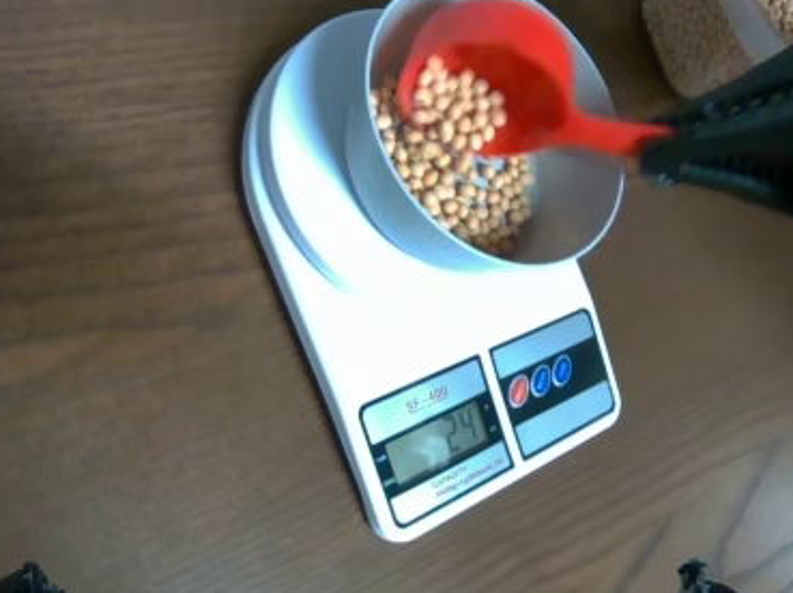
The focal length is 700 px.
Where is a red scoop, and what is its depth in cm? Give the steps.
Pixel: (495, 37)
Opposite edges: (419, 32), (638, 150)
Size in pixels = √((638 - 419)² + (150 - 32)²) = 249 px
Actual size ≈ 9.3 cm
Distance = focal length × actual size / size in pixels = 700 × 9.3 / 249 = 26.1 cm
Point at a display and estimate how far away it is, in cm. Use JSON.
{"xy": [443, 437], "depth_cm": 30.8}
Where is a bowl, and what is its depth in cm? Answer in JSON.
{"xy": [577, 192], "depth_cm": 30.4}
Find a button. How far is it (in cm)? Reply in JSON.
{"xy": [564, 368], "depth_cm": 34.4}
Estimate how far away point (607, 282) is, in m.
0.39
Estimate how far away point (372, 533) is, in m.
0.30
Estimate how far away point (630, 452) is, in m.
0.38
